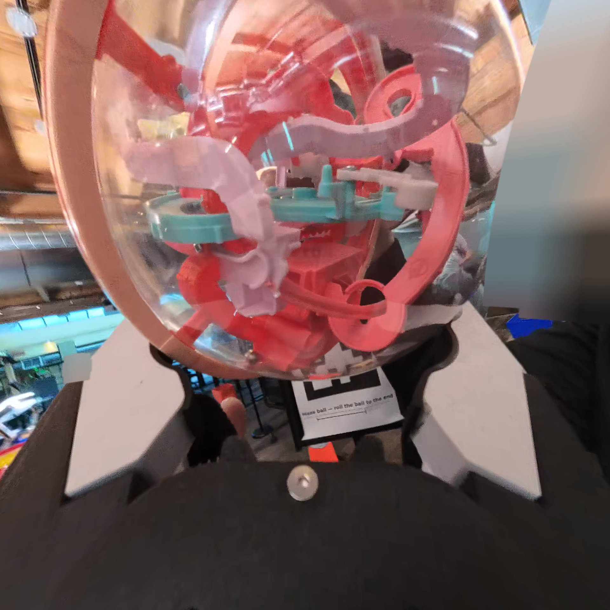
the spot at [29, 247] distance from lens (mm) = 2666
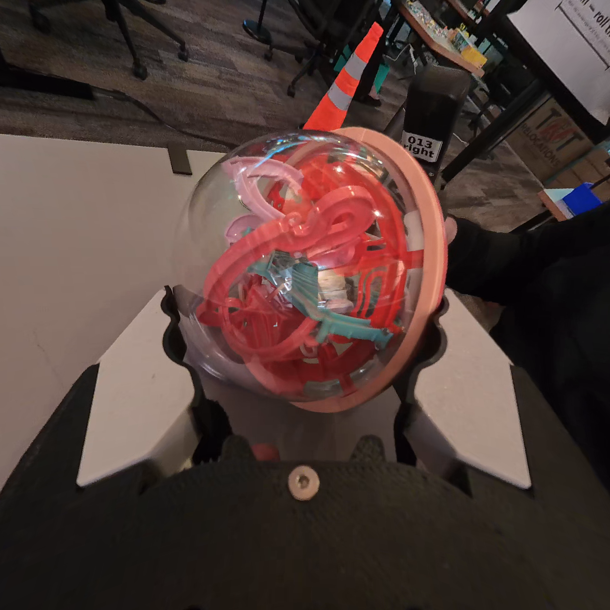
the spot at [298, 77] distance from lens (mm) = 1857
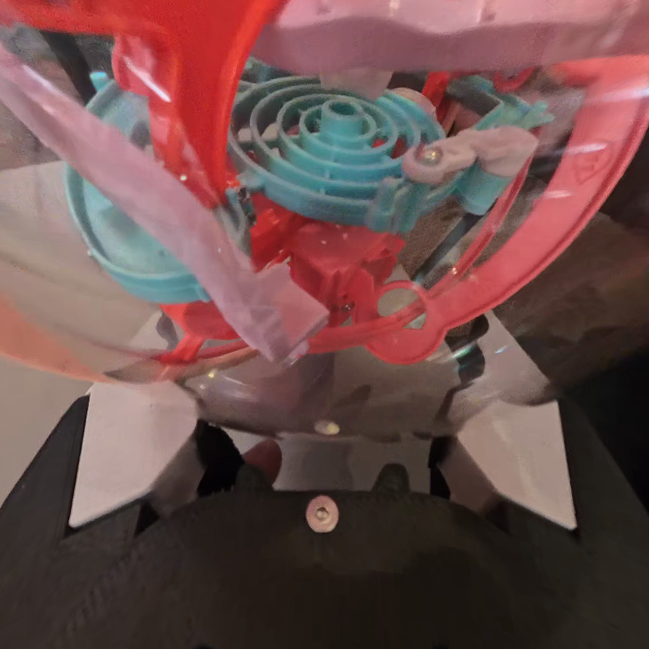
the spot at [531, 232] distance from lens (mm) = 48
